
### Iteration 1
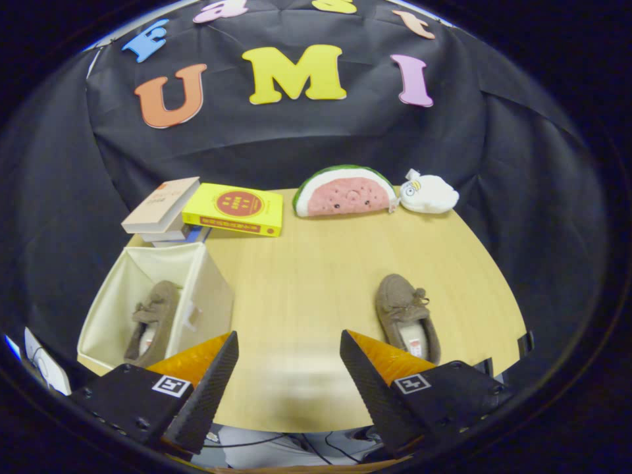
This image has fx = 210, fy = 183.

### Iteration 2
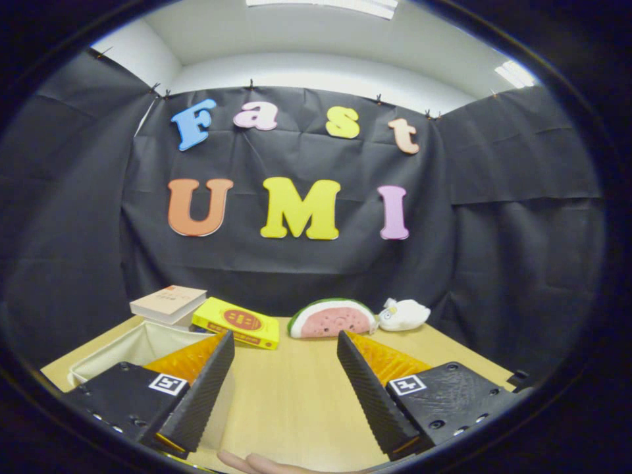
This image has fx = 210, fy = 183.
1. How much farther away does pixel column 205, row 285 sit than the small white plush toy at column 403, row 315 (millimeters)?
206 mm.
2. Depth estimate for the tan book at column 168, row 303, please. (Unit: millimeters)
516 mm.
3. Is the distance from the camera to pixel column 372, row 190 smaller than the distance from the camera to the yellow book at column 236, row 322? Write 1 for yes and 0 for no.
0
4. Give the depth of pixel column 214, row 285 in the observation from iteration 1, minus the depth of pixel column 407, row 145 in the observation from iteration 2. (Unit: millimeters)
-792 mm.
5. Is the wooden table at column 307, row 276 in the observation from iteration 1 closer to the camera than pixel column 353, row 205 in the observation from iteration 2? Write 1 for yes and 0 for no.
1
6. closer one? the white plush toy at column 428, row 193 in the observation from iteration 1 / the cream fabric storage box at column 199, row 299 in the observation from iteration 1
The cream fabric storage box.
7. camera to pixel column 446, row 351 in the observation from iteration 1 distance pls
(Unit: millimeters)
285 mm.
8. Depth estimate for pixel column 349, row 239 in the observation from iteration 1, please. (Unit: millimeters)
552 mm.
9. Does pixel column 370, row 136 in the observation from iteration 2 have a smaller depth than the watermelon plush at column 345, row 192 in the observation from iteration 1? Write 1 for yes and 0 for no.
0
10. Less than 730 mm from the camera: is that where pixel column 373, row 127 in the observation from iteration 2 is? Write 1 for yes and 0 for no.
0
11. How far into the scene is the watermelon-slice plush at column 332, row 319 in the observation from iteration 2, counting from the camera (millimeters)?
639 mm.
